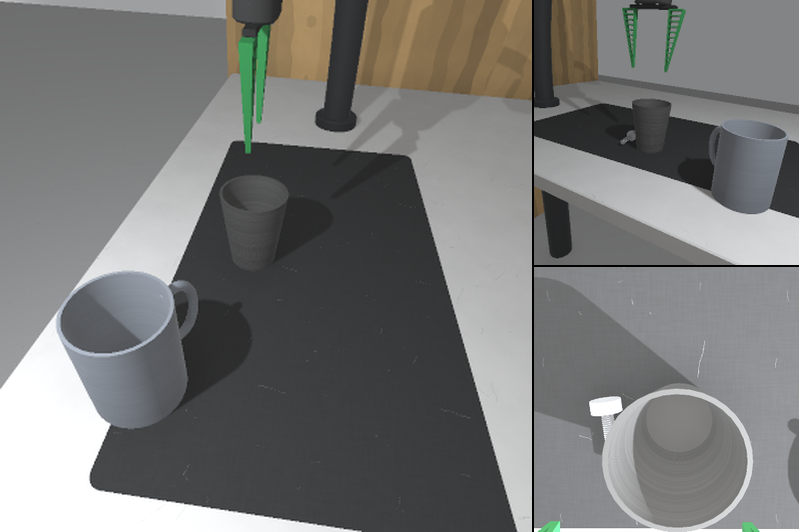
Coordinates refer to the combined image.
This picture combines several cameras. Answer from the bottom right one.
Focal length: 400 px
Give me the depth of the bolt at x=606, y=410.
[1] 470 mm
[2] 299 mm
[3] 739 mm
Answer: 2
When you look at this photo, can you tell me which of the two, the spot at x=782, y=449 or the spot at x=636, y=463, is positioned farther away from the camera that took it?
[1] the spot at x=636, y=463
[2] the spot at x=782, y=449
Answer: 2
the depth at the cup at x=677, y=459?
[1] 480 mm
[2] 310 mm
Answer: 2
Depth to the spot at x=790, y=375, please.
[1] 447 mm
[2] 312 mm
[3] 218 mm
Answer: 2
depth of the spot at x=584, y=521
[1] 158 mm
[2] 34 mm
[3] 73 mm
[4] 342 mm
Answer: 4
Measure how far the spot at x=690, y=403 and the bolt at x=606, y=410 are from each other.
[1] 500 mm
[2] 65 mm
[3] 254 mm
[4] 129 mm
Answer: 2
